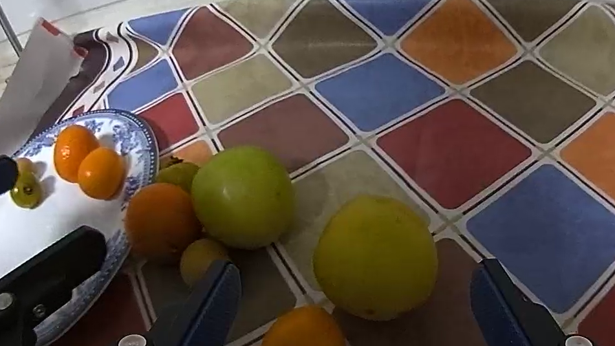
If the frame were rotated by one half-turn, where would the large yellow fruit at pixel (376, 263) sit relative to the yellowish fruit at pixel (207, 248), left or right?
left
Which side of the large yellow fruit at pixel (376, 263), right or left in the camera view, faces away from the yellowish fruit at pixel (207, 248)?
right
